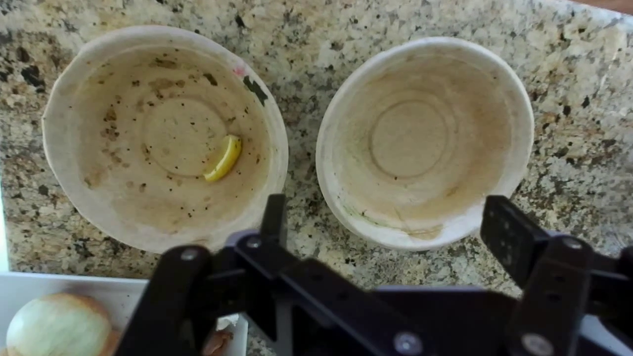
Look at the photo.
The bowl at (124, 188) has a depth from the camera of 36.4 centimetres.
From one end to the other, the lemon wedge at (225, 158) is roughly 5.4 centimetres.
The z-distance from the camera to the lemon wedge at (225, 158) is 36.1 centimetres.
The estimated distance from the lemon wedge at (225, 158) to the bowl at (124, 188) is 10.7 centimetres.
